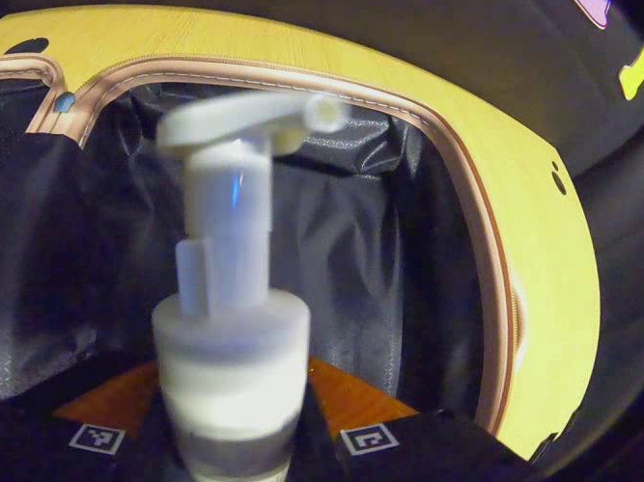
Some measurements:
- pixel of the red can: Not in this picture.
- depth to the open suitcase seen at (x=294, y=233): 18.3 centimeters.
